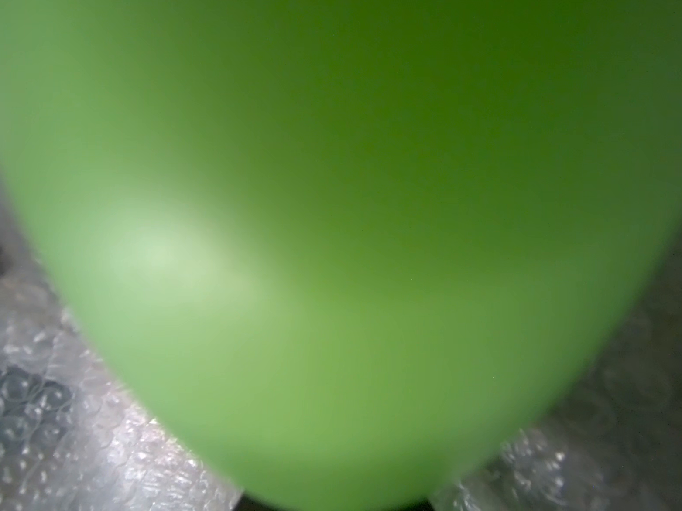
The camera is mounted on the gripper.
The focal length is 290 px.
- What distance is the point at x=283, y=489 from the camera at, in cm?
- 7.2cm.
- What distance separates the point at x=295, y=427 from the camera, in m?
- 0.068m.
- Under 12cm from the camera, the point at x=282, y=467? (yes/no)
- Yes.
